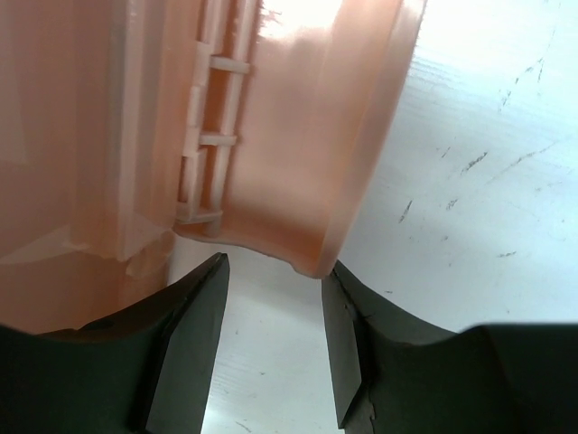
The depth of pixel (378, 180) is 20 centimeters.
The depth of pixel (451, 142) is 19 centimeters.
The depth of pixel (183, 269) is 24 centimeters.
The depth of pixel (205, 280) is 11 centimeters.
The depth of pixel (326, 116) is 18 centimeters.
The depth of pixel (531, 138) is 18 centimeters.
